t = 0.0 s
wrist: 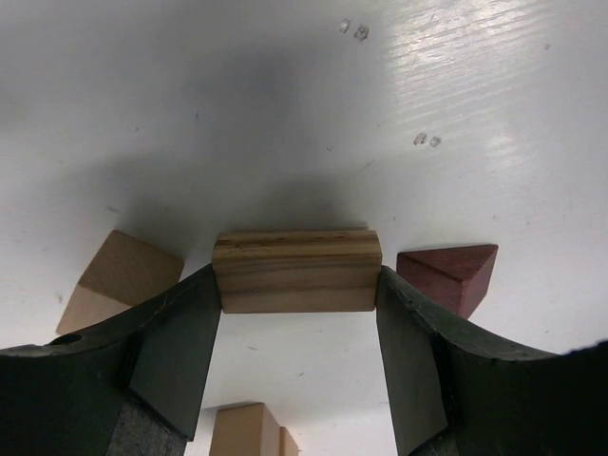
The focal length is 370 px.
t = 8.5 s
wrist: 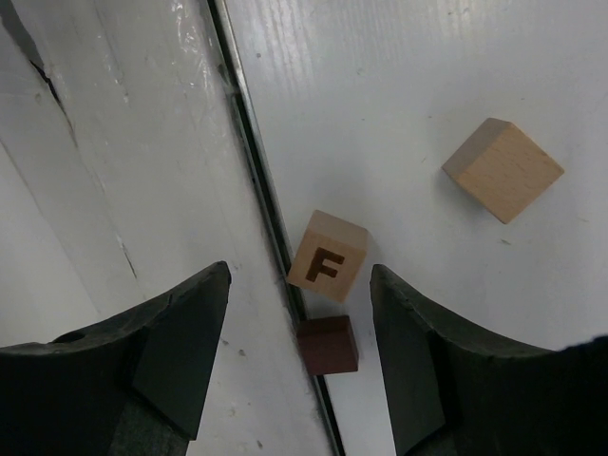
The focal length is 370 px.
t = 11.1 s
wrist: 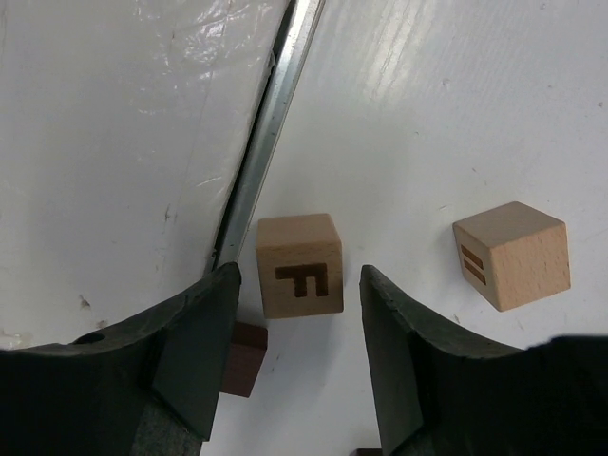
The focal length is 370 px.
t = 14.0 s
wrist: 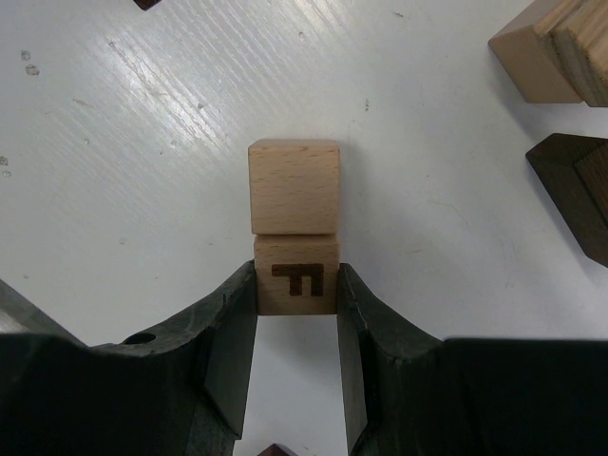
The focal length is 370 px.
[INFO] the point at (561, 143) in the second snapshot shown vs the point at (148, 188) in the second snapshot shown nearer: The point at (561, 143) in the second snapshot shown.
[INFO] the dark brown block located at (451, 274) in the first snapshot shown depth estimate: 141 millimetres.
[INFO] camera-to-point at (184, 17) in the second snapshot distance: 169 millimetres.
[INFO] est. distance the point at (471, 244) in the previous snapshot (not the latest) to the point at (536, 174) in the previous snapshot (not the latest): 44 millimetres.
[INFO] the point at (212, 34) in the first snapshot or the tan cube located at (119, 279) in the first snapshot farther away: The tan cube located at (119, 279) in the first snapshot.
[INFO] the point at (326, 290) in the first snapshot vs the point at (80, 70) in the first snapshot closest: The point at (80, 70) in the first snapshot.
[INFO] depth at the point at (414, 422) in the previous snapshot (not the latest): 70 millimetres.
